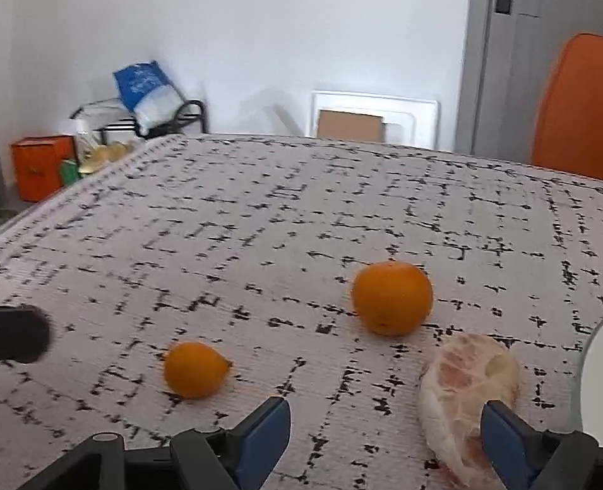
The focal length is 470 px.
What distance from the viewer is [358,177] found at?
1.303 ft

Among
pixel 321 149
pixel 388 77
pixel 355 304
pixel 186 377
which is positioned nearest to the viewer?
pixel 186 377

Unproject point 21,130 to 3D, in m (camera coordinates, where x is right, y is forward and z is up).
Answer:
(-1.619, 2.298, 0.679)

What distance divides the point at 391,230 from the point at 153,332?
163 mm

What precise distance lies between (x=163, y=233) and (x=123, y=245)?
1.18 inches

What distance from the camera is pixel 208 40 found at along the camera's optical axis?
68.67 inches

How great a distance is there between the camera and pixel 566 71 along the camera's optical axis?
21.68 inches

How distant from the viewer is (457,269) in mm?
261

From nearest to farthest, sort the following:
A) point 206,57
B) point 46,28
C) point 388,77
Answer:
point 388,77 < point 206,57 < point 46,28

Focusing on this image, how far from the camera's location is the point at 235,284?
258 millimetres

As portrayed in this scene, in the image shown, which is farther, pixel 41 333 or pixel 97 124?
pixel 97 124

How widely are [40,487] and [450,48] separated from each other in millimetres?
1653

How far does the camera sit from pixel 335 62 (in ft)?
5.332

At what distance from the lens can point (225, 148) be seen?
0.488m

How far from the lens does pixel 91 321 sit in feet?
0.790

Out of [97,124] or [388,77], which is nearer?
[388,77]

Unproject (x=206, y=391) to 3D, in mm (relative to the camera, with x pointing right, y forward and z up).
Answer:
(-41, 189, -60)

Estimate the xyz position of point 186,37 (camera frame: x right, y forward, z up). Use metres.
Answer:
(-0.494, 1.765, 0.847)

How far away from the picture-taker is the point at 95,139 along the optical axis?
1922 mm

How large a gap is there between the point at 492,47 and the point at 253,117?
2.817 feet

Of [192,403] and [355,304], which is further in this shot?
[355,304]

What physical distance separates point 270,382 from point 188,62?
187.2 centimetres

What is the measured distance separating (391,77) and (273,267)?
1482 millimetres
